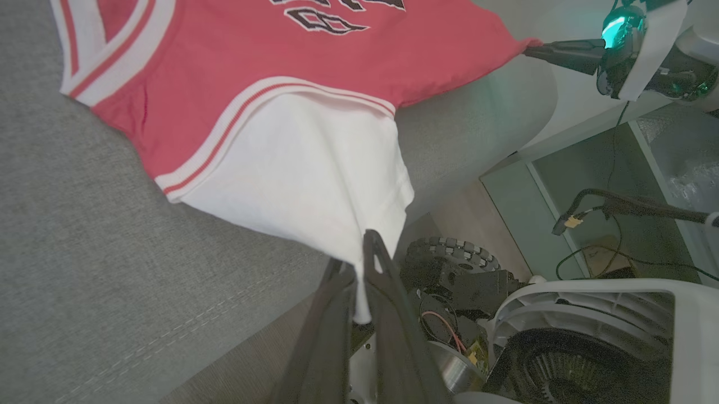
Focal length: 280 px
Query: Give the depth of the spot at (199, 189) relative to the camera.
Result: Approx. 138 millimeters.
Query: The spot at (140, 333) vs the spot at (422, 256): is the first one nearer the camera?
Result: Yep.
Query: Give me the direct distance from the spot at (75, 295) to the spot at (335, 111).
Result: Approx. 162 millimeters.
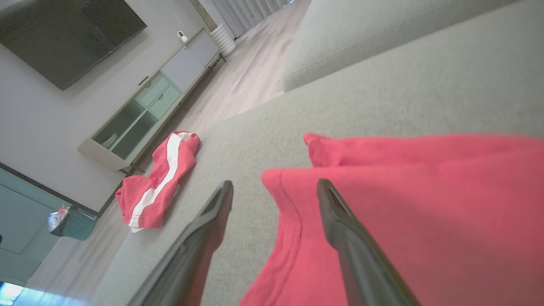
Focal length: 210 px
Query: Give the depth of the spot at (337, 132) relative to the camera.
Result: Approx. 213 millimeters.
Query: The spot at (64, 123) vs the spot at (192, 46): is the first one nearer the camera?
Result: Yep.
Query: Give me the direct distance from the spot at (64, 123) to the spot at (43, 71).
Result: Approx. 430 millimeters.
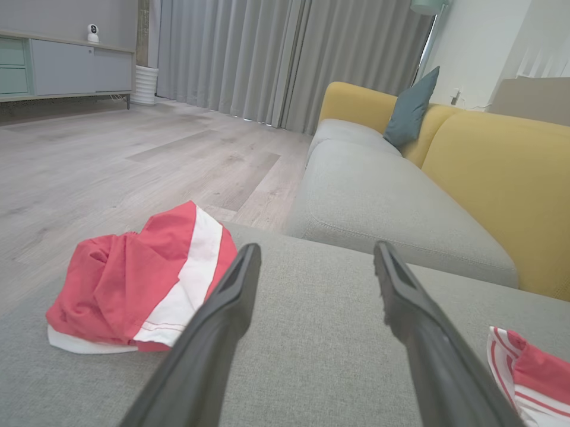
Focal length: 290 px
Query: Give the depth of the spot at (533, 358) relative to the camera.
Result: Approx. 231 millimeters.
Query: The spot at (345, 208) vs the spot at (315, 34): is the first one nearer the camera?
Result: Yep.
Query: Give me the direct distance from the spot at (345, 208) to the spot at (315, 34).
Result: Approx. 3302 millimeters.
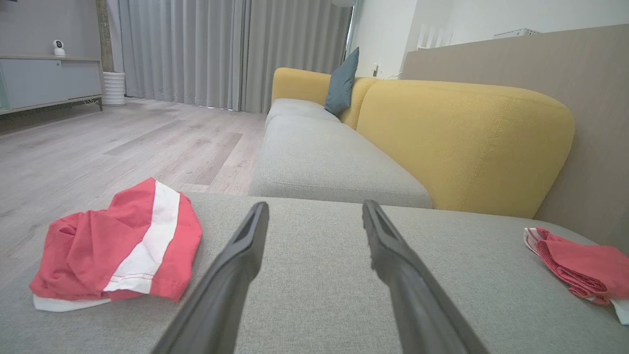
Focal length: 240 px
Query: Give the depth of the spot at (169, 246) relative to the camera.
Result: Approx. 283 millimeters.
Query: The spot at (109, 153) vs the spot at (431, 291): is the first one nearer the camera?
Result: Nope.
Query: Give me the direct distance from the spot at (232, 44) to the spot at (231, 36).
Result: Approx. 107 millimeters.
